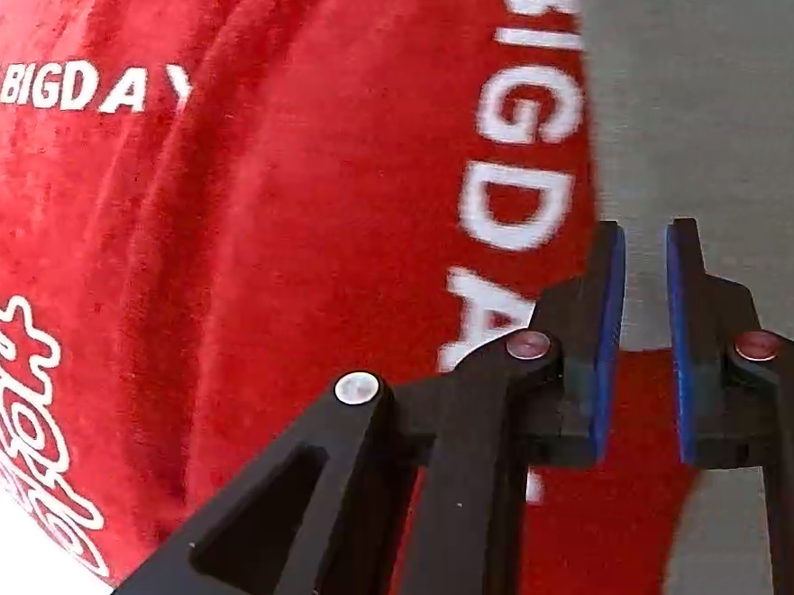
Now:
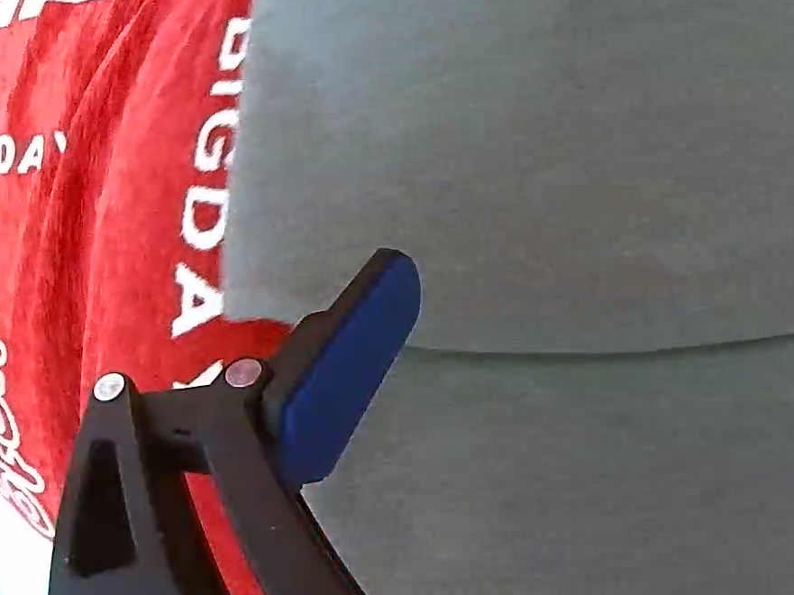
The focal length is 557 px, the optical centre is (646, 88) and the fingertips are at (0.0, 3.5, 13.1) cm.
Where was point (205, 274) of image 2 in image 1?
[516, 284]
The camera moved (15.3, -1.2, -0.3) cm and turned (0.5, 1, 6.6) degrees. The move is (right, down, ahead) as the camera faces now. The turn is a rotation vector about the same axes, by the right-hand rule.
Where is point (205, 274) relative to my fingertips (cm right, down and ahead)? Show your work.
In image 1: (516, 284)
Lens distortion: too large to triangulate
Depth by eye: about 17.5 cm
Right of the camera: about -19.2 cm
Down from the camera: about 8.1 cm
Offset = (right, down, depth) - fingertips = (-19.2, 8.1, 17.5) - (0.0, 3.5, 13.1) = (-19.2, 4.6, 4.4) cm
Would the fingertips close on that exact spot? no
